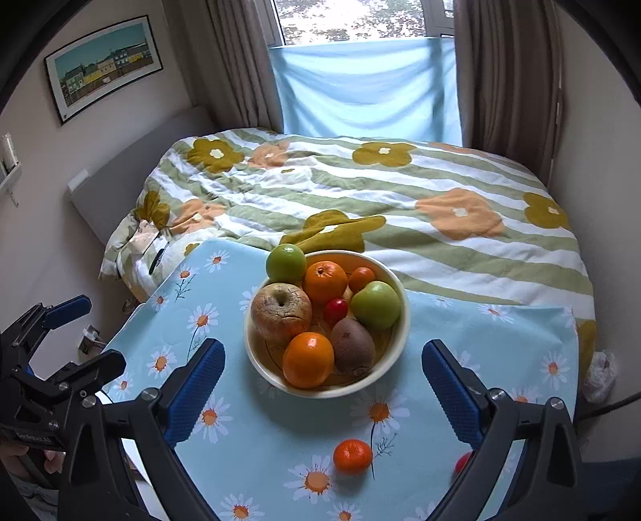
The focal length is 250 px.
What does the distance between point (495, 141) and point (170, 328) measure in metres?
1.515

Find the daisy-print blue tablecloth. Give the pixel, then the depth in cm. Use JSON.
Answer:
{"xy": [501, 333], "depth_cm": 25.0}

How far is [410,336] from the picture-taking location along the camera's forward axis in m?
0.280

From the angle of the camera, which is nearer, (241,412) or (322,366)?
(322,366)

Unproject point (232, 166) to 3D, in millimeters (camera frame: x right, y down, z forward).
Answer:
(-458, -551, 1121)

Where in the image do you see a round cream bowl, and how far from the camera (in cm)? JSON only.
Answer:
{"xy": [395, 345], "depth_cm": 25.0}

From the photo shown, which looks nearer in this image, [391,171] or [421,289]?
[421,289]

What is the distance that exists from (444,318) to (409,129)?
1.347 meters

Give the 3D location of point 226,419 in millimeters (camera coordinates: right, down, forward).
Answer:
(-117, 179, 249)

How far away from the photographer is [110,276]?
88.5 centimetres

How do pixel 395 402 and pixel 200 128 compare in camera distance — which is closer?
pixel 395 402

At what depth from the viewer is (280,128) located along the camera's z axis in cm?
145.9

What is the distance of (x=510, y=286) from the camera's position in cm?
46.2

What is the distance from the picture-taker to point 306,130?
1.457 metres

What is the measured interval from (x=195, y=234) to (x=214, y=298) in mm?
563

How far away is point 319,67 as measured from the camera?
108.0cm

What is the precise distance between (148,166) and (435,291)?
58.32 inches

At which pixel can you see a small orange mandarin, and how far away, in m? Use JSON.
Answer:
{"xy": [353, 456], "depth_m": 0.181}

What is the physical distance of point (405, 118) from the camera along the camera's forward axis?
1170 mm

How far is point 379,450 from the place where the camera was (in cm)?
20.2
